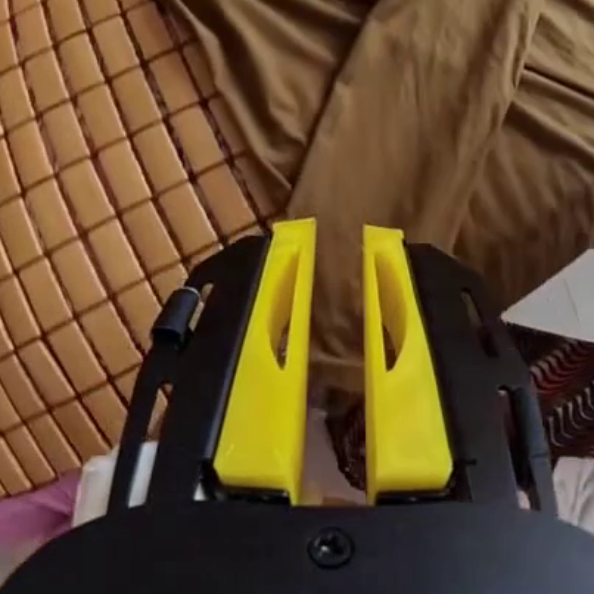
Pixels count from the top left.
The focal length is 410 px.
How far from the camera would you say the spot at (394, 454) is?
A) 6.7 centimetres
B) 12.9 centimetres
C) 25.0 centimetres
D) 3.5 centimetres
A)
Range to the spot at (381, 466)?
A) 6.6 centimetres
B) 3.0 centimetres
A)
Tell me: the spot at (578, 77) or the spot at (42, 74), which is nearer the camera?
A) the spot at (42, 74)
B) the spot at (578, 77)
A)
